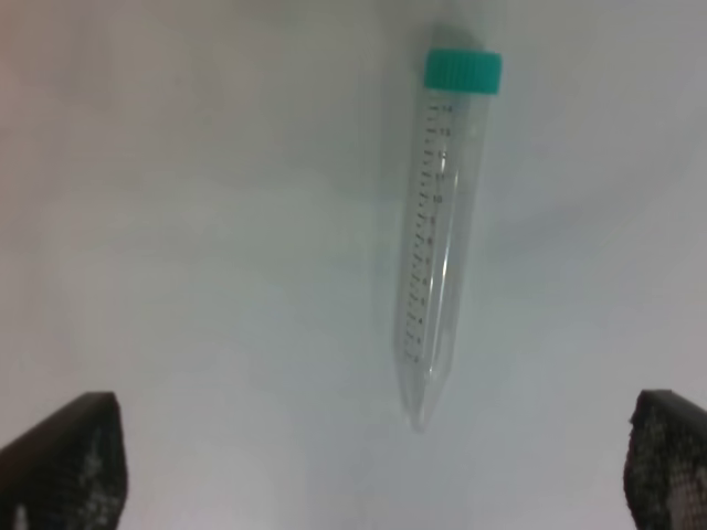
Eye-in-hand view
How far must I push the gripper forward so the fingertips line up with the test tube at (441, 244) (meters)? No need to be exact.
around 0.10 meters
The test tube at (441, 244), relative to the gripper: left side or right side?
right
